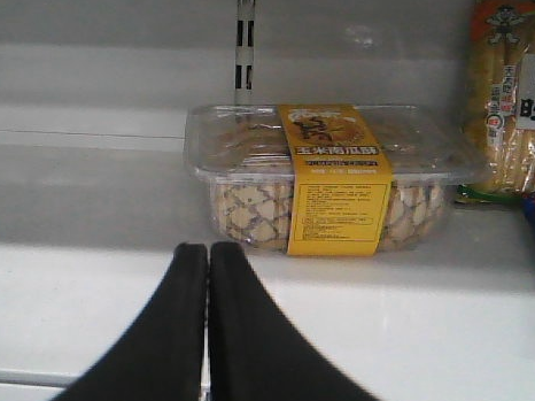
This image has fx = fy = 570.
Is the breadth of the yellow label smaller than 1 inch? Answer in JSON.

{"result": false}

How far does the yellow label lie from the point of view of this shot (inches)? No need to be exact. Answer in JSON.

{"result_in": 17}

